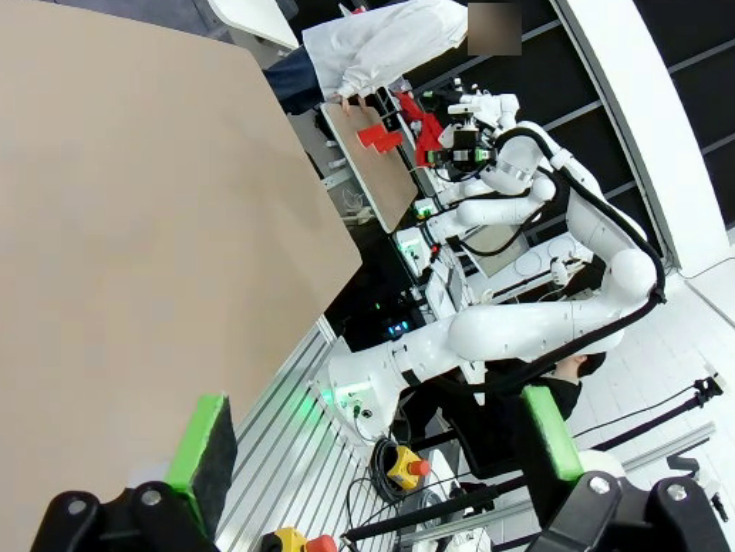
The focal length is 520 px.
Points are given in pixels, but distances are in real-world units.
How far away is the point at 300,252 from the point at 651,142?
136.51 inches

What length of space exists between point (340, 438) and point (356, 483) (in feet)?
0.33

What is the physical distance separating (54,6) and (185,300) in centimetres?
43.2

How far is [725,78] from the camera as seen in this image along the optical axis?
3182 mm

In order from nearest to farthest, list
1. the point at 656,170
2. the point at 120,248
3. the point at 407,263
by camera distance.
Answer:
the point at 120,248
the point at 407,263
the point at 656,170

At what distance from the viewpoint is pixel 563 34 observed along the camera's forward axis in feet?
11.02

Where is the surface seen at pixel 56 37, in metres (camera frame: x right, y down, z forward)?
(-0.391, -0.294, 0.515)

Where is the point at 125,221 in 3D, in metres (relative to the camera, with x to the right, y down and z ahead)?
(-0.272, -0.060, 0.536)

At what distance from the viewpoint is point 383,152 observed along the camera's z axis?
258.1 cm

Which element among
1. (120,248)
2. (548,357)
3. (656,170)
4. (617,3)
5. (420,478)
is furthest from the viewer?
(656,170)

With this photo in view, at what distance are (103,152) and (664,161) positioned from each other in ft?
12.88

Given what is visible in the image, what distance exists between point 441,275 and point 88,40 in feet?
7.23

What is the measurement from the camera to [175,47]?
802 millimetres

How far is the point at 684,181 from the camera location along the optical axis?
3.44 meters

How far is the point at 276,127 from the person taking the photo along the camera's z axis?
3.562ft

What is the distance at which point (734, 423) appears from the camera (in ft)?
7.32

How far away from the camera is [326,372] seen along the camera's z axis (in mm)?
1098

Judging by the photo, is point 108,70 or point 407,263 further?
point 407,263

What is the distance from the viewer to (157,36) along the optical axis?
2.473 feet

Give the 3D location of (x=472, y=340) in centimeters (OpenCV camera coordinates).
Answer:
(19.9, 12.4, 96.4)

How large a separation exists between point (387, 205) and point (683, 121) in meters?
2.70

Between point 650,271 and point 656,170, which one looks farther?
point 656,170
